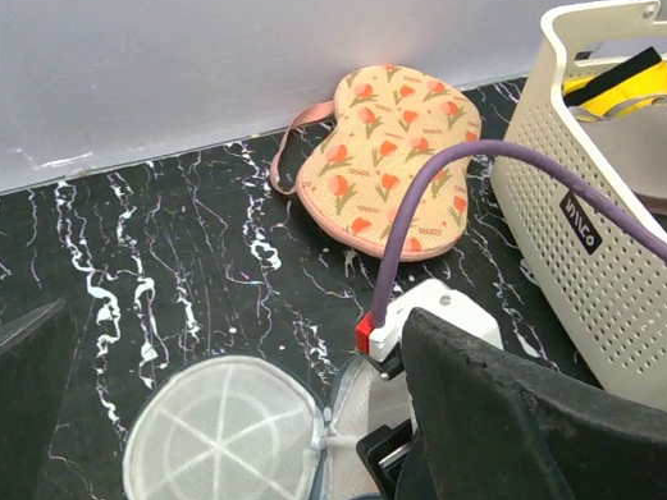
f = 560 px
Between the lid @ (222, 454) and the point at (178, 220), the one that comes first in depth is the lid @ (222, 454).
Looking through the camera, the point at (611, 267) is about 48.0 cm away.
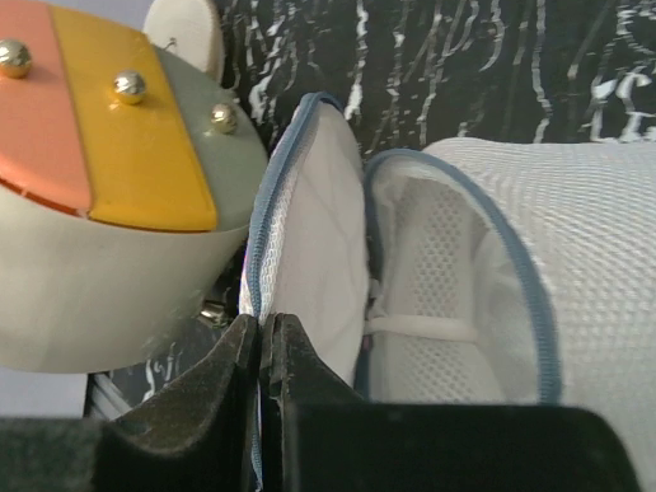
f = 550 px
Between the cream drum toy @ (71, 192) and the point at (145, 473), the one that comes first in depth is the point at (145, 473).
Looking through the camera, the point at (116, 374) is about 69.7 cm away.
